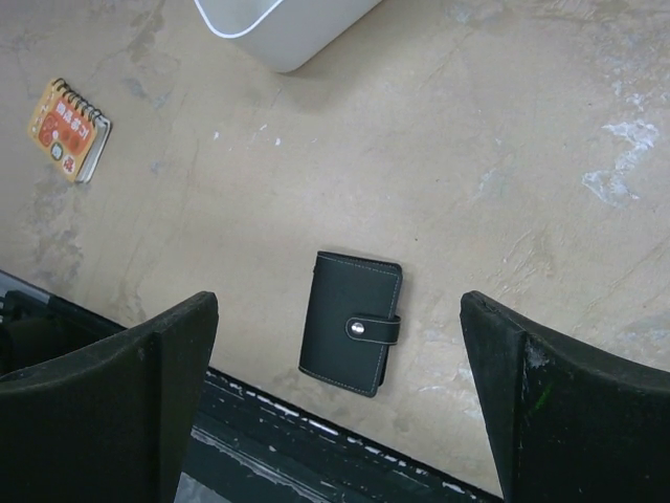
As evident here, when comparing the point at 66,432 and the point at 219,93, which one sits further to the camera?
the point at 219,93

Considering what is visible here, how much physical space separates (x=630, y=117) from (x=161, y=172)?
0.420 metres

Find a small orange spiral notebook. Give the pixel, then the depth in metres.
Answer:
(71,129), 0.469 metres

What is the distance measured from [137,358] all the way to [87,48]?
20.83 inches

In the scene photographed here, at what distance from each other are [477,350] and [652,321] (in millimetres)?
221

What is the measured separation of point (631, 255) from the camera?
280 millimetres

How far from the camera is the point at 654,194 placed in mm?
275

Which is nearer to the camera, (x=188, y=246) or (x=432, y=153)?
(x=432, y=153)

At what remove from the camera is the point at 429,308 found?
333 millimetres

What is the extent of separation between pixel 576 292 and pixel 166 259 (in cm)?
38.1

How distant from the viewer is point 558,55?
0.968ft

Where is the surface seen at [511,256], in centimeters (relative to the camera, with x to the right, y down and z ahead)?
(12.8, -0.1, 30.9)

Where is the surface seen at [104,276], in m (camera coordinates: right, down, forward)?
(-0.274, 0.022, 0.469)

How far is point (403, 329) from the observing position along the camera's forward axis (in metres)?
0.341

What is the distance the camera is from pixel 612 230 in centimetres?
28.4

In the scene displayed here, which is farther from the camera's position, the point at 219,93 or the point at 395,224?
the point at 219,93

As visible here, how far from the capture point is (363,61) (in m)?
0.350

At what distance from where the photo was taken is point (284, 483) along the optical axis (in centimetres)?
37.5
